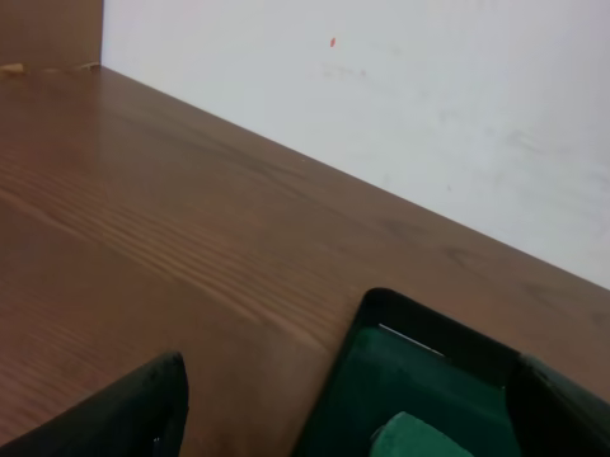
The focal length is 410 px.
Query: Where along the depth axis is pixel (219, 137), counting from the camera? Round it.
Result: 61 cm.
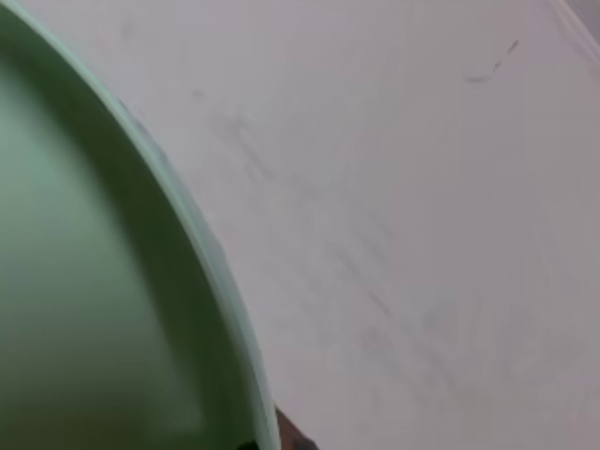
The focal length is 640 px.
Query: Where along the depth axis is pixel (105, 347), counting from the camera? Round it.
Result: 11 cm.
